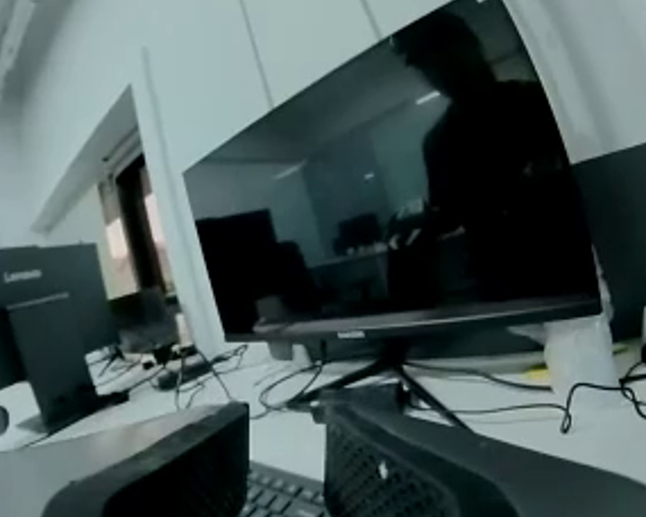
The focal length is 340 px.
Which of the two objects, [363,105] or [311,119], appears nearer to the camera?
[363,105]

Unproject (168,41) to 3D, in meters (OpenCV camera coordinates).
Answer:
(-0.515, -0.744, 0.966)

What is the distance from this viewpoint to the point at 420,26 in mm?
348

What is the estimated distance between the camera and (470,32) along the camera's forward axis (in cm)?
32.0

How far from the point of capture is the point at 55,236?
2.391 metres

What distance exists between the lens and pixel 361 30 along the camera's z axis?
0.628 m

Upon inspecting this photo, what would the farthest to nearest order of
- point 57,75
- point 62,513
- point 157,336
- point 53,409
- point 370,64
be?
point 57,75 → point 157,336 → point 53,409 → point 370,64 → point 62,513

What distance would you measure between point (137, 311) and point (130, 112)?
891mm

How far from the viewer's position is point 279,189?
1.696 ft

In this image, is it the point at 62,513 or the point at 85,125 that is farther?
the point at 85,125

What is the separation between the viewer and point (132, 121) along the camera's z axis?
1361 mm

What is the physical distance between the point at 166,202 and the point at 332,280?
2.679ft

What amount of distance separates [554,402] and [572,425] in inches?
1.82

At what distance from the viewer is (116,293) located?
6.063 feet

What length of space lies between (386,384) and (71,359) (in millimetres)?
754

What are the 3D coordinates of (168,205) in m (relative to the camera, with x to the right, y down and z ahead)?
(-0.515, -0.177, 1.063)

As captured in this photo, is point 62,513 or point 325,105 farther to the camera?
point 325,105

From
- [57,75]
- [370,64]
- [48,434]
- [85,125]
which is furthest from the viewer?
[57,75]

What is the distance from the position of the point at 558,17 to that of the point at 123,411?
1.118 metres

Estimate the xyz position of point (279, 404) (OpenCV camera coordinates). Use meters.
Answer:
(-0.068, 0.246, 0.549)

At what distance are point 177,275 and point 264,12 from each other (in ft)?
2.770

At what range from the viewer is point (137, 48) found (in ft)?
3.442

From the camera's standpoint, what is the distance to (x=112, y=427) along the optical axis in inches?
23.10
